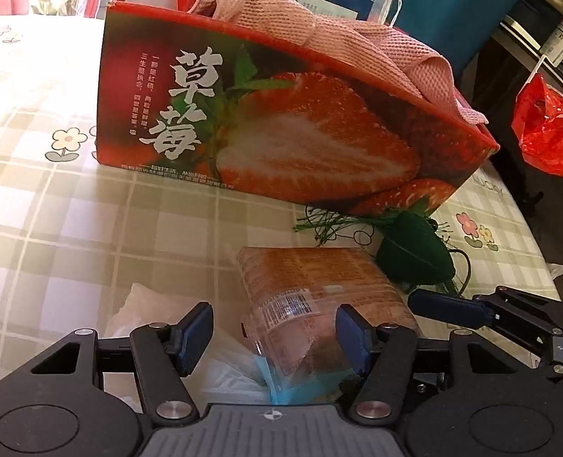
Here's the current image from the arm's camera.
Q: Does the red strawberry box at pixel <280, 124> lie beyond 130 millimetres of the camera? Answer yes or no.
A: yes
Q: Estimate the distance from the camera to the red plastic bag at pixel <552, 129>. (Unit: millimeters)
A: 357
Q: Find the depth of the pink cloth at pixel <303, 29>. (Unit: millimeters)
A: 266
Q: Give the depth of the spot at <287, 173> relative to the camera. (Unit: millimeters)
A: 252
